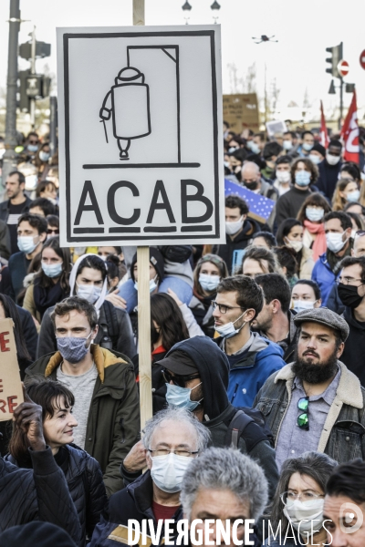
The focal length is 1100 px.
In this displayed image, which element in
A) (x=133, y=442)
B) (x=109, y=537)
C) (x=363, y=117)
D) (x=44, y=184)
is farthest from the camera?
(x=363, y=117)

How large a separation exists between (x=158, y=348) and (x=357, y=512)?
381 centimetres

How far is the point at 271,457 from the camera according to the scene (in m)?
4.91

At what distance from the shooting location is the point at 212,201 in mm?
5277

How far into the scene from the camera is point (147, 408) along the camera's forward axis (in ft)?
16.8

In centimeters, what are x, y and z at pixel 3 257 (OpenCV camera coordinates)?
(-197, -18, 1204)

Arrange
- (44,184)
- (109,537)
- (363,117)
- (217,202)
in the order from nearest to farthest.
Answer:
(109,537) → (217,202) → (44,184) → (363,117)

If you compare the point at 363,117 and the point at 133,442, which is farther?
the point at 363,117

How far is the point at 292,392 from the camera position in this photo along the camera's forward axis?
580cm

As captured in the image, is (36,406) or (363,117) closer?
(36,406)

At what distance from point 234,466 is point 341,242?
6391mm

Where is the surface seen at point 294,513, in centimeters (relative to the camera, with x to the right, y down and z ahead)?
(47, 101, 458)

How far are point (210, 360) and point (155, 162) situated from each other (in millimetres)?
988

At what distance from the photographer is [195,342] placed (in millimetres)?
5305

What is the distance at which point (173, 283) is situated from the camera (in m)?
9.19

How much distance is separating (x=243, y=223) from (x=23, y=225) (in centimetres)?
231

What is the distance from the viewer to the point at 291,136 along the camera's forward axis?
85.6 feet

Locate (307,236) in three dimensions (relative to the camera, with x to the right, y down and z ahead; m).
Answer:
(1.35, -0.40, 11.89)

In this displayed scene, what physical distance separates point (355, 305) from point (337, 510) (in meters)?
3.96

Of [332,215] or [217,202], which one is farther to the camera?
[332,215]

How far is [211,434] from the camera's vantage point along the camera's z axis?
4.97 metres

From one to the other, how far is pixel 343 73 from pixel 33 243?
2095 cm

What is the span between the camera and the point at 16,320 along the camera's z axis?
295 inches
